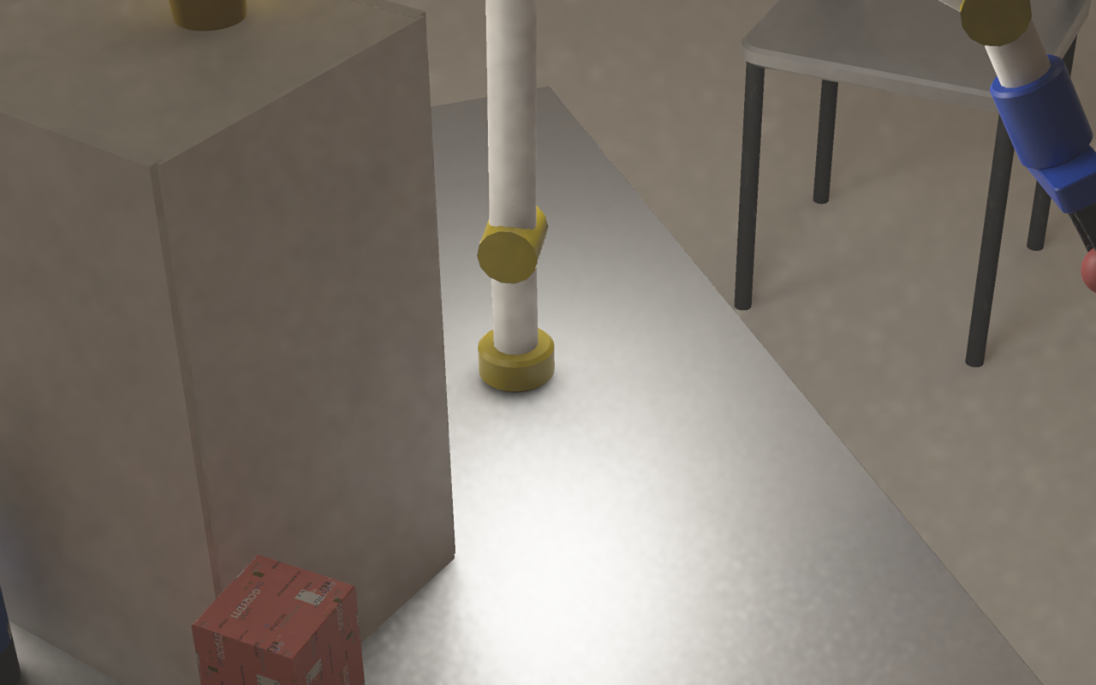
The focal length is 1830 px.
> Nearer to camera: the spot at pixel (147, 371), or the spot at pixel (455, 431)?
the spot at pixel (147, 371)
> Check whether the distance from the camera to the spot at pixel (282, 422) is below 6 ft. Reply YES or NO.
YES
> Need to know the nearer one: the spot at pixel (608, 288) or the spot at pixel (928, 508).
the spot at pixel (608, 288)
